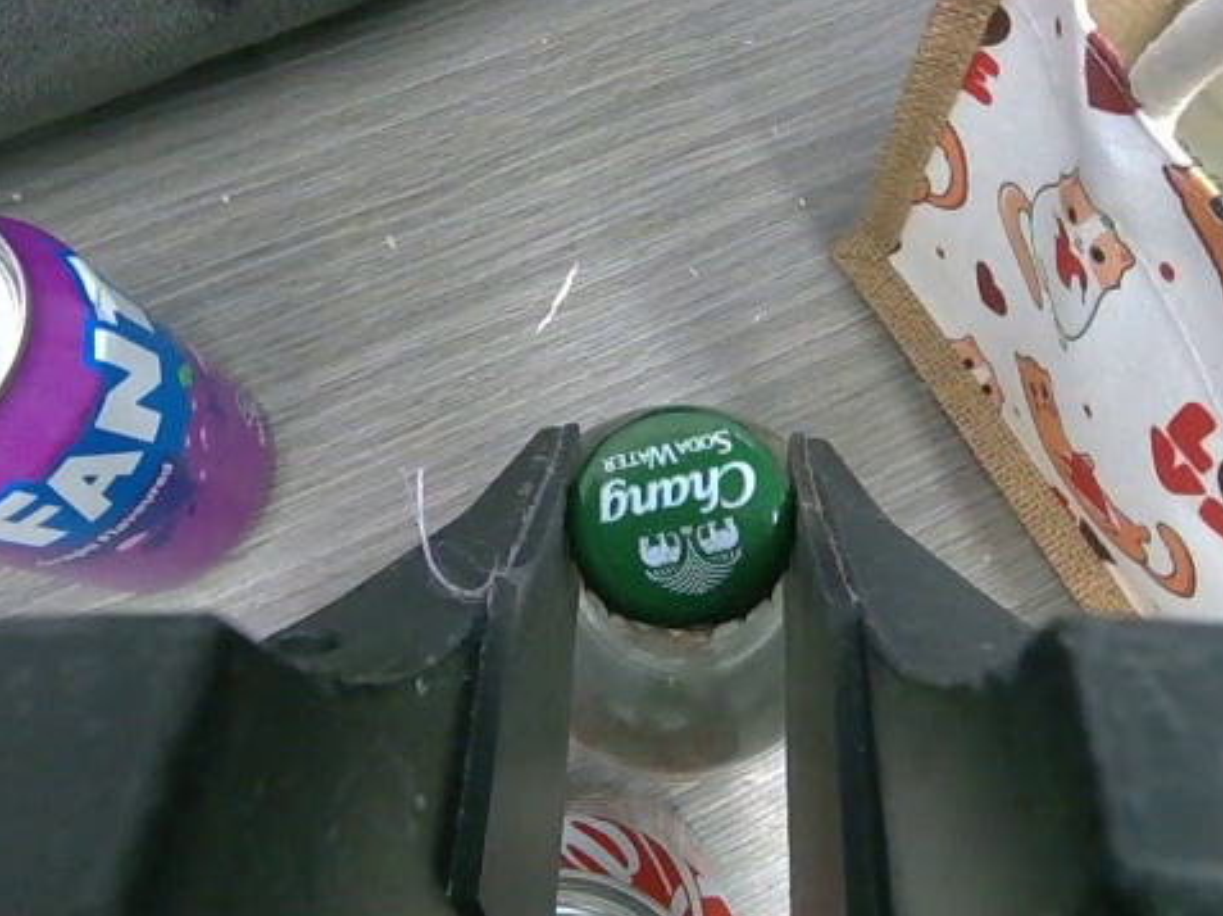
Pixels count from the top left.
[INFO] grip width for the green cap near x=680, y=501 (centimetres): 2.5
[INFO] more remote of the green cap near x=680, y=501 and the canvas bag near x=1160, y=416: canvas bag
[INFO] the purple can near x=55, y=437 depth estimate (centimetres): 18.7
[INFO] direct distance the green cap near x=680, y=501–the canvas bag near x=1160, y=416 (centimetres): 11.5
